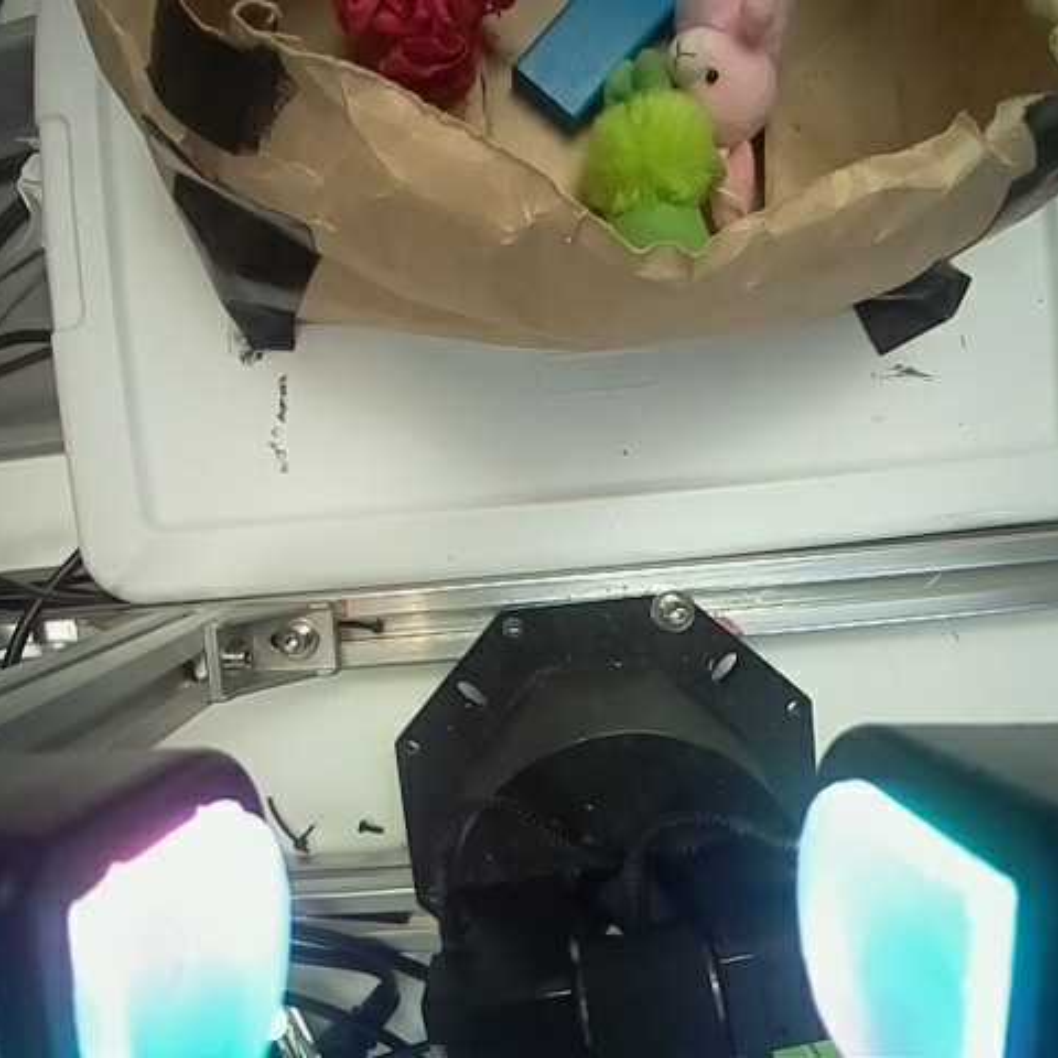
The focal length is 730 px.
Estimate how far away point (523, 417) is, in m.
0.29
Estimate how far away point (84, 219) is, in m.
0.30
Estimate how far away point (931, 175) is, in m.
0.15
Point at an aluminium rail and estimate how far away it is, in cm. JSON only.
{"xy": [730, 602], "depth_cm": 29.1}
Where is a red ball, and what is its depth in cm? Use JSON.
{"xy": [408, 34], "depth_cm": 24.7}
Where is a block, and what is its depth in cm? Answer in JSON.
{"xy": [591, 47], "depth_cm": 26.2}
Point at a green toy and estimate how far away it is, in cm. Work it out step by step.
Pixel: (646, 153)
Opposite edges: (587, 135), (724, 168)
Apparent size = √((724 − 587)² + (168 − 135)²) = 141 px
True size ≈ 5.0 cm
Depth = focal length × true size ÷ apparent size = 730 × 5.0 ÷ 141 = 25.9 cm
